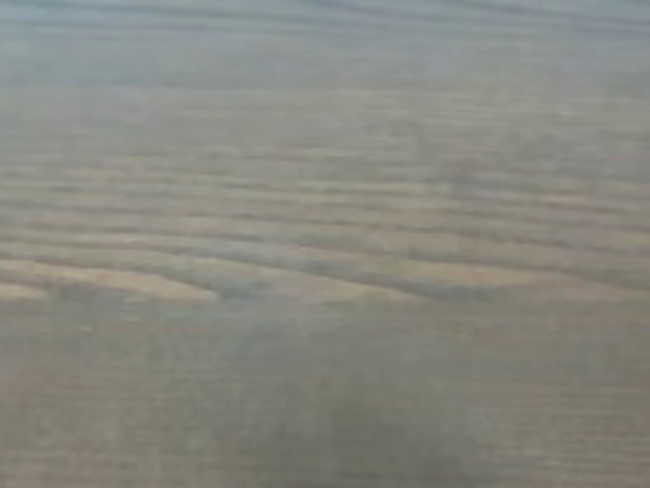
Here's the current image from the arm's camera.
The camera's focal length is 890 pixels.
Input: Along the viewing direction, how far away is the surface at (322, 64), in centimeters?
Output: approx. 44.5 centimeters
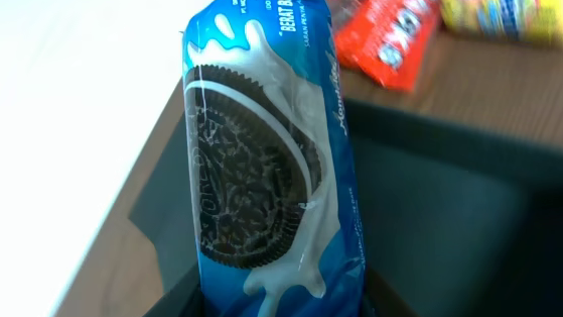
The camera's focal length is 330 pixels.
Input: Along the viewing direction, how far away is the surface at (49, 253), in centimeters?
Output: approx. 44.3 centimeters
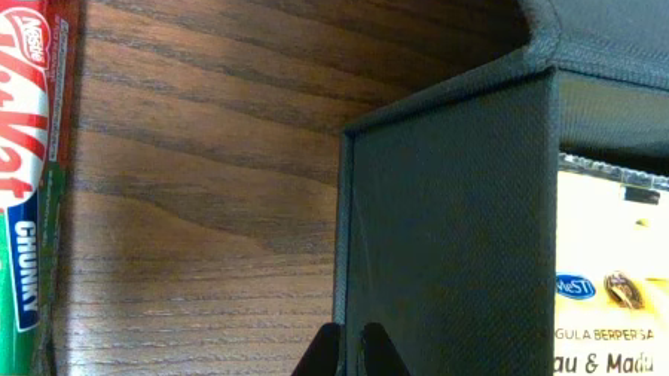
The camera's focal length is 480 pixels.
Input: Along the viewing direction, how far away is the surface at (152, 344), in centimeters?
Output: approx. 12.8 centimeters
